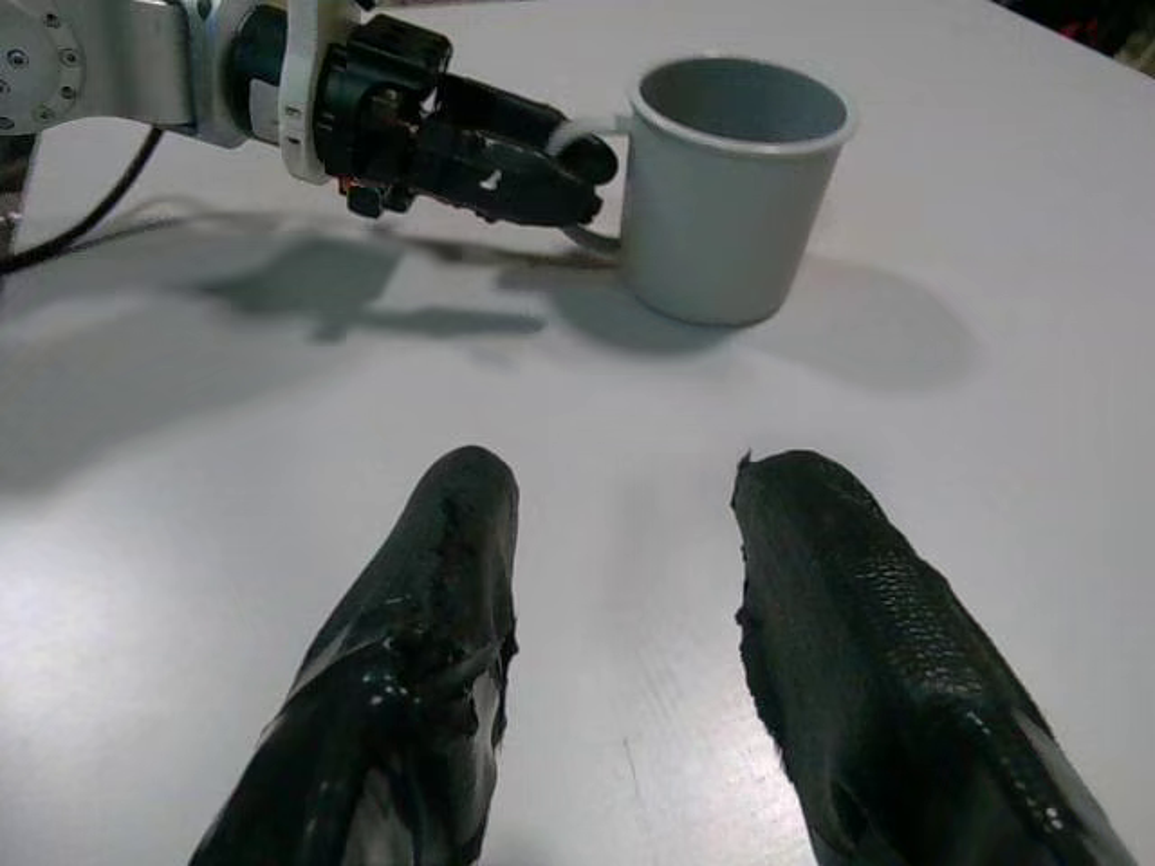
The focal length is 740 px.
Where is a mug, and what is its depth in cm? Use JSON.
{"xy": [699, 208], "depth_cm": 26.5}
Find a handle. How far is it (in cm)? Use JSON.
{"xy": [603, 244], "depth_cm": 33.4}
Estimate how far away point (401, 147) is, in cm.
25.4
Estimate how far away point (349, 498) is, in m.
0.237
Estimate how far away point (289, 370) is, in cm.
27.8
